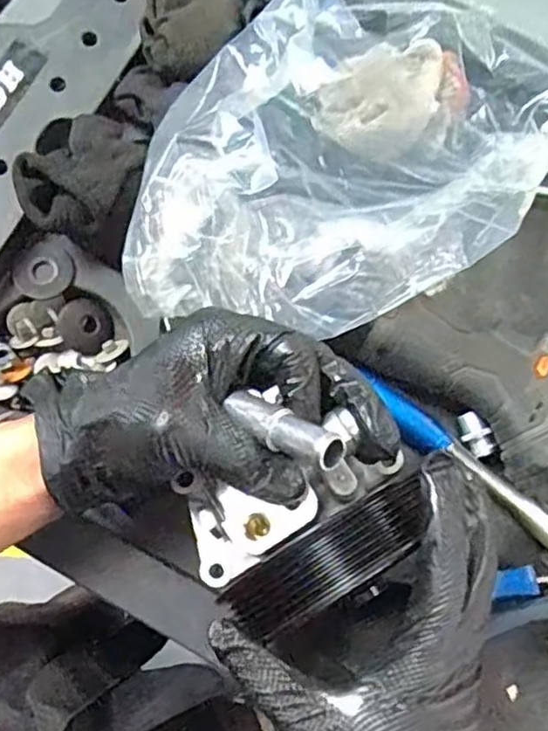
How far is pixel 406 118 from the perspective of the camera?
440mm

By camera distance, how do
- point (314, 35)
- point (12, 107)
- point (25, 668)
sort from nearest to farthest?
point (25, 668)
point (314, 35)
point (12, 107)

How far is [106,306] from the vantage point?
17.92 inches

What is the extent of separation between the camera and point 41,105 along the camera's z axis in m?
0.455

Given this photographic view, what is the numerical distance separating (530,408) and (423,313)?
84mm

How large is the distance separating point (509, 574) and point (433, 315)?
161mm

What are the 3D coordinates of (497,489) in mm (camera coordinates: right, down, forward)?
(135, 76, 425)

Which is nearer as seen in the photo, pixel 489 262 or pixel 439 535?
pixel 439 535

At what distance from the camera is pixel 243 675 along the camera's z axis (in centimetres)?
30.3

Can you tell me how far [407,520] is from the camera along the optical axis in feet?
1.017

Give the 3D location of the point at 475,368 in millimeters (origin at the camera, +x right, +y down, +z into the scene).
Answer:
(118, 3, 415)

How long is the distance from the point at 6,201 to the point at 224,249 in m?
0.157

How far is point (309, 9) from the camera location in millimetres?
404

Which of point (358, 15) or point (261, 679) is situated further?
point (358, 15)

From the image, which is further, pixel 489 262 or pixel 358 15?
pixel 489 262

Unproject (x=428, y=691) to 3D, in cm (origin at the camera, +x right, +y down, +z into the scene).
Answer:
(6.5, 13.8, 28.8)

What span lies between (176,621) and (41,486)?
0.118 metres

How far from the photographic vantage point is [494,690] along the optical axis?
418 mm

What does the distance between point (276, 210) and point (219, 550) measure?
19.7 cm

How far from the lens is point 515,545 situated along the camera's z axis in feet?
1.416

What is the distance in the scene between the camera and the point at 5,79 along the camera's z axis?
45.7 cm

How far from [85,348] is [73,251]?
2.49 inches

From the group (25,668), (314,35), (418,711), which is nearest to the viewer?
(418,711)
